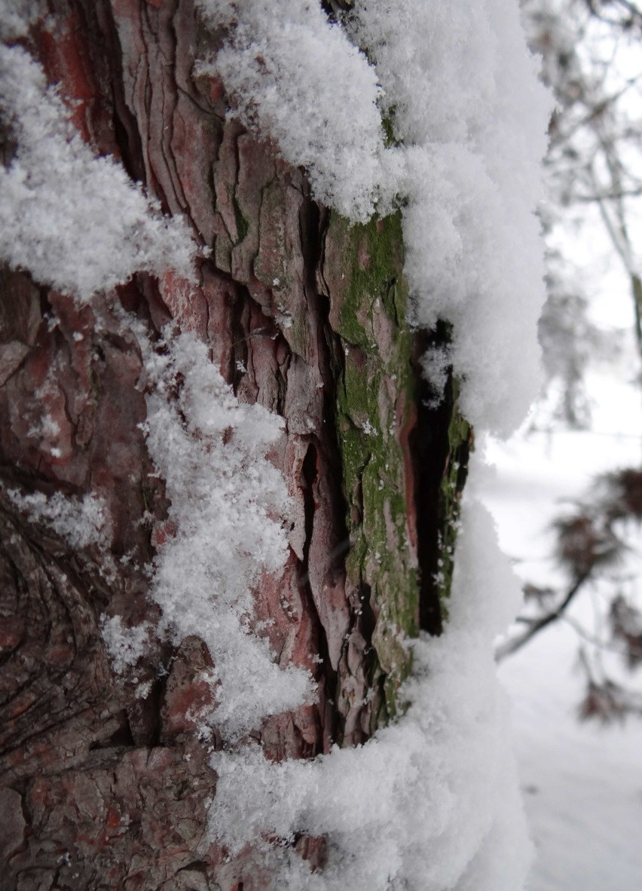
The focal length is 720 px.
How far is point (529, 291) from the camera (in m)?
0.238
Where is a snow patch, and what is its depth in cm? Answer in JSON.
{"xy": [218, 527], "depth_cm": 18.5}
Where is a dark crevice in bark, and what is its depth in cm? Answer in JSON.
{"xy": [432, 479], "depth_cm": 24.2}
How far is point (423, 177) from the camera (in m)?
0.208
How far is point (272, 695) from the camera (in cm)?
19.8
